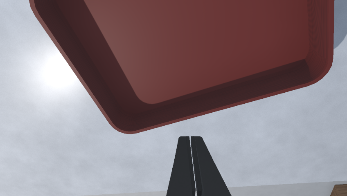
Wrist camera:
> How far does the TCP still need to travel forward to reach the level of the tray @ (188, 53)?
~13.2 cm
